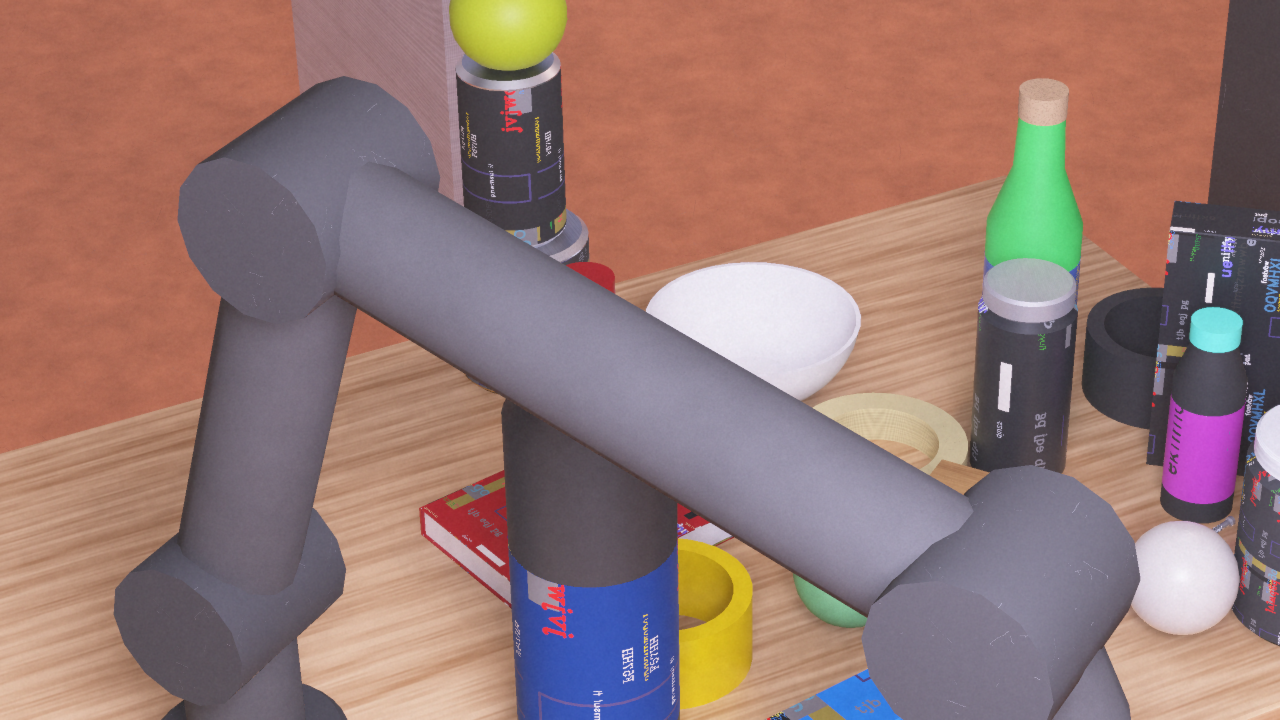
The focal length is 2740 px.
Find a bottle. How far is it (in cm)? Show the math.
Position in the image: (588, 576)
Edges: (509, 563), (677, 555)
Apparent size = sqrt((677 - 509)**2 + (563 - 555)**2) = 168 px
Physical size ~ 8.7 cm
Distance from the camera = focal length * physical size / apparent size = 2740 * 8.7 / 168 = 141.9 cm
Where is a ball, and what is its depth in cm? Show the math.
Position in the image: (1184, 578)
Edges: (1182, 634), (1190, 522)
Apparent size = sqrt((1190 - 1182)**2 + (634 - 522)**2) = 112 px
Physical size ~ 6.4 cm
Distance from the camera = focal length * physical size / apparent size = 2740 * 6.4 / 112 = 156.6 cm
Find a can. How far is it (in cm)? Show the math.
Position in the image: (513, 147)
Edges: (461, 152), (563, 148)
Apparent size = sqrt((563 - 461)**2 + (152 - 148)**2) = 102 px
Physical size ~ 6.5 cm
Distance from the camera = focal length * physical size / apparent size = 2740 * 6.5 / 102 = 174.6 cm
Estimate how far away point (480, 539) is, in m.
1.643
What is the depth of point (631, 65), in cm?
404.7
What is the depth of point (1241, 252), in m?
1.636
